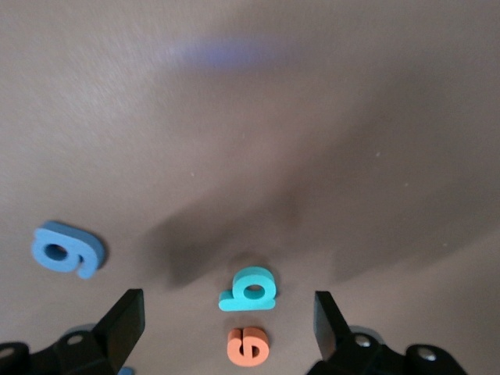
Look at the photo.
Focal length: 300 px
Query: What's the distance between the gripper's fingertips and the blue lowercase letter located at 68,251?
Result: approx. 8.8 cm
